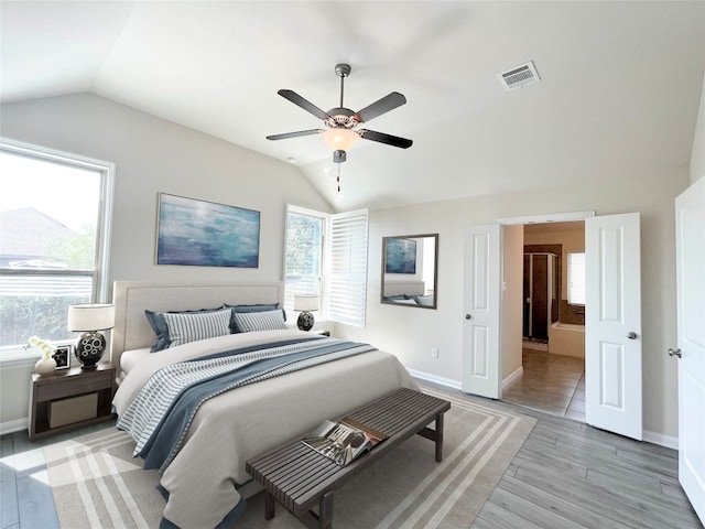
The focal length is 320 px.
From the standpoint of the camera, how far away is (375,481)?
2.22 m

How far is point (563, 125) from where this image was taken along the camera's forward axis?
2.91m

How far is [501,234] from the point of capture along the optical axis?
3863mm

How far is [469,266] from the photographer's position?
13.1 ft

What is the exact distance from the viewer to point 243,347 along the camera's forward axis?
2.86m

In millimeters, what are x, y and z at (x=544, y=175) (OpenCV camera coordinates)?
(2110, -973, 3494)

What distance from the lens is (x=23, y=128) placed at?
270 centimetres

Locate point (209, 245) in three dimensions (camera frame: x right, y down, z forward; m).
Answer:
(-1.75, -0.24, 3.91)

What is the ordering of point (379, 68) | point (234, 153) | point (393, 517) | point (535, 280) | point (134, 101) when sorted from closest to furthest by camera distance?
point (393, 517) < point (379, 68) < point (134, 101) < point (234, 153) < point (535, 280)

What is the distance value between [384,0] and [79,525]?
11.2 feet

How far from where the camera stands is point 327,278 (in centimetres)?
556

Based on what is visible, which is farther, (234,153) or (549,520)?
(234,153)

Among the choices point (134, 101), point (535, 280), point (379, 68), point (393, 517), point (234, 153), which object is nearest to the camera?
point (393, 517)

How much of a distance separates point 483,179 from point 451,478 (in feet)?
10.3

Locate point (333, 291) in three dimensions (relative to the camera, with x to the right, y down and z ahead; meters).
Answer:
(-0.34, 0.47, 5.54)

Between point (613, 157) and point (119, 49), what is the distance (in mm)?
4337

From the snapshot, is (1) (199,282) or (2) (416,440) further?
(1) (199,282)

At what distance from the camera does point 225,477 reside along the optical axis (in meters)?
1.70

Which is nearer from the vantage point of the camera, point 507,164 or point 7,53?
point 7,53

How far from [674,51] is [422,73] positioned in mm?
1637

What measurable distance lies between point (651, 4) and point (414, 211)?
305 cm

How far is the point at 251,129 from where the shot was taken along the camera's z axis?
368 cm

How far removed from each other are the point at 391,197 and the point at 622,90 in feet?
9.05
